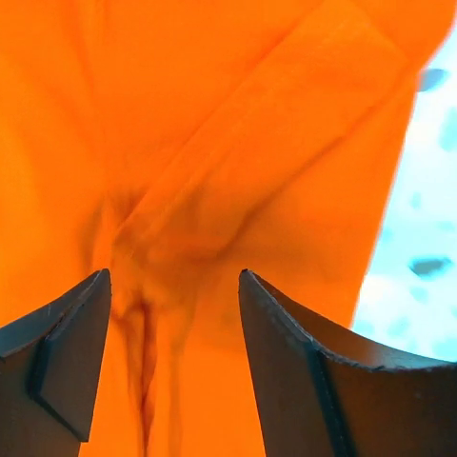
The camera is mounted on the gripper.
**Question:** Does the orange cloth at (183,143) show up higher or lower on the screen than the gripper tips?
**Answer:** higher

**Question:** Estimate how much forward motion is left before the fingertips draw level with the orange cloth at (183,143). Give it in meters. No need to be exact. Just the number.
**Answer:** 0.07

